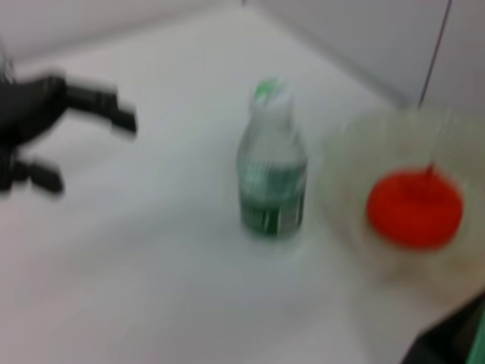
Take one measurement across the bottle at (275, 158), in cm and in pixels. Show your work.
Actual size ≈ 5.6 cm
Endpoints: (237, 158), (306, 158)
Size in the image = 306 − 237 = 69 px
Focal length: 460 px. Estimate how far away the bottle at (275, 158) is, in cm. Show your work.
Depth = focal length × actual size / size in the image = 460 × 5.6 / 69 = 37.3 cm
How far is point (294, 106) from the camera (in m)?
0.56
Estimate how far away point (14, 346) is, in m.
0.38
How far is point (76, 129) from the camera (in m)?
0.55
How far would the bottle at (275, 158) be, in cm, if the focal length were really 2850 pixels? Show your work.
Depth = focal length × actual size / size in the image = 2850 × 5.6 / 69 = 231.3 cm
